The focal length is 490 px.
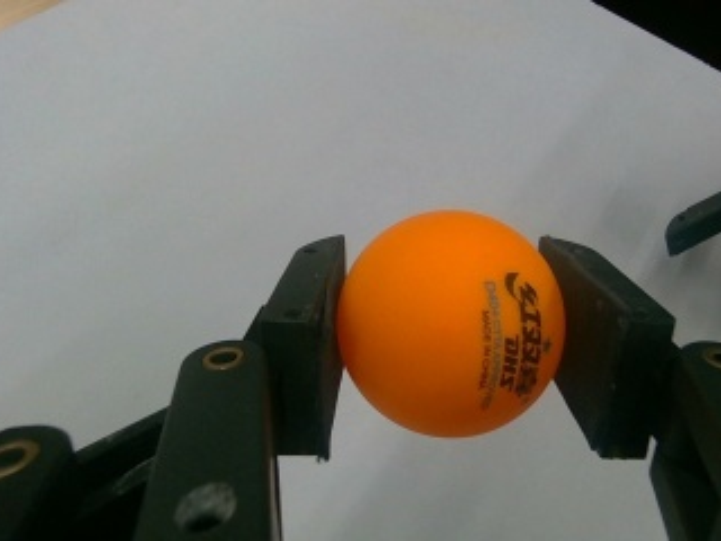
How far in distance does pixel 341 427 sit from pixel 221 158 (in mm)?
153

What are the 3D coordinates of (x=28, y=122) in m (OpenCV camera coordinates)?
(-0.170, -0.076, 0.261)

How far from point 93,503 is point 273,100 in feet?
0.855

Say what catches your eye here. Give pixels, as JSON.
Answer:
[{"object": "orange ball", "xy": [451, 323]}]

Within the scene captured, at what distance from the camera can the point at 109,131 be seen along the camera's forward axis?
0.868ft

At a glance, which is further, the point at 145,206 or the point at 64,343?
the point at 145,206

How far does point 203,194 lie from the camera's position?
0.832 feet

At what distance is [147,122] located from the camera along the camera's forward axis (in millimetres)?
271

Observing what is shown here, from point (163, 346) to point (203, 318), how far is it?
0.020m

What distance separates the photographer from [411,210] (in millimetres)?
265

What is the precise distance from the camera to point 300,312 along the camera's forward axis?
0.078m

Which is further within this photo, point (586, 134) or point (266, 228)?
point (586, 134)

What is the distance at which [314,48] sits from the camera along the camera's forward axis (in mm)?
315

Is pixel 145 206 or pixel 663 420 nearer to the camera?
pixel 663 420

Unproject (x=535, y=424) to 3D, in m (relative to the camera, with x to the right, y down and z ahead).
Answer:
(0.079, 0.070, 0.217)

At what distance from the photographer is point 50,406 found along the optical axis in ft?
0.652

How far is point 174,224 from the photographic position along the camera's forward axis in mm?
244

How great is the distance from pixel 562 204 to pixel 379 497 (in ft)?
0.626
